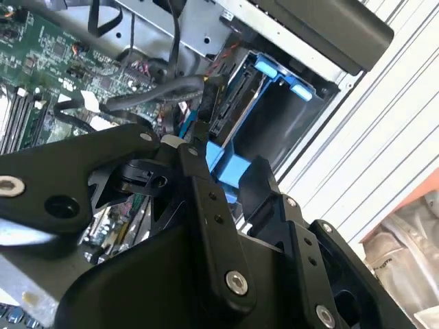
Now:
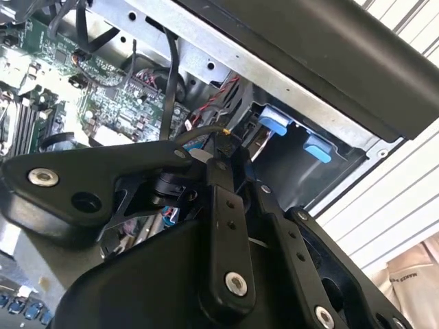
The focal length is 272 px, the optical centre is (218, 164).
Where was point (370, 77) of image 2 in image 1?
[336, 21]
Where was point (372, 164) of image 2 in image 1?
[343, 95]
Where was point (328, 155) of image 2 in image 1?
[309, 93]
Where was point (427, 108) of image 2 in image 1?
[377, 45]
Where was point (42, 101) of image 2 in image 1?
[37, 92]
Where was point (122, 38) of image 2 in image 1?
[118, 33]
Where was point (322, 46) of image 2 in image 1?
out of view
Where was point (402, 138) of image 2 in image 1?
[363, 71]
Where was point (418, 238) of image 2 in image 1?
[383, 214]
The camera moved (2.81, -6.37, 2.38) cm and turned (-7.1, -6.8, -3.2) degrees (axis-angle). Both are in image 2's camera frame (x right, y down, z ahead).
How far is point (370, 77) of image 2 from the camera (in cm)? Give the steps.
Same point in image 1: (336, 21)
Lens distortion: small
With the camera's turn undone = (336, 21) rotated by (7.1, 6.8, 3.2) degrees = (399, -28)
Disparity in y = -28 - 77 = -105 px
Pixels from centre = -28 - 164 = -192 px
Depth = (focal length * move down - pixels from centre * move ahead) / disparity = (272 * (-6.37) - (-192) * 2.38) / (-105) = (-1732.64 - (-456.96)) / (-105) = -1275.68 / (-105) = 12.1 cm
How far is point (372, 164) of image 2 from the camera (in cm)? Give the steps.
Same point in image 1: (343, 95)
Lens distortion: small
With the camera's turn undone = (343, 95) rotated by (7.1, 6.8, 3.2) degrees = (396, 61)
Disparity in y = 61 - 164 = -103 px
Pixels from centre = 61 - 164 = -103 px
Depth = (focal length * move down - pixels from centre * move ahead) / disparity = (272 * (-6.37) - (-103) * 2.38) / (-103) = (-1732.64 - (-245.14)) / (-103) = -1487.5 / (-103) = 14.4 cm
